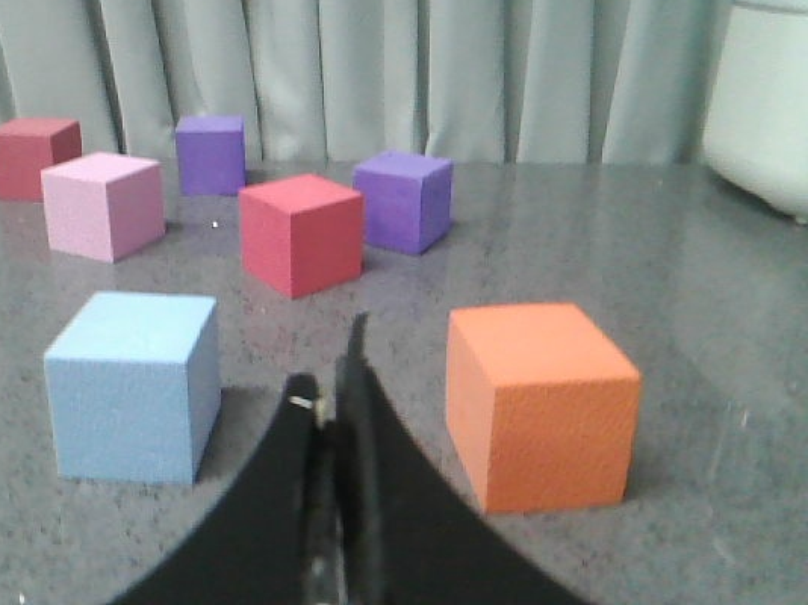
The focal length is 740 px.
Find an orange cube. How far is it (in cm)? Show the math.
Position in the image: (543, 392)
Edge pixels: (543, 304), (543, 508)
Apparent size = 508 − 304 = 204 px
True size ≈ 8.6 cm
Distance = focal length × true size / apparent size = 740 × 8.6 / 204 = 31.2 cm
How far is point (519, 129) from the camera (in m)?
0.783
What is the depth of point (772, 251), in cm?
56.2
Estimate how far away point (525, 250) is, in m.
0.564
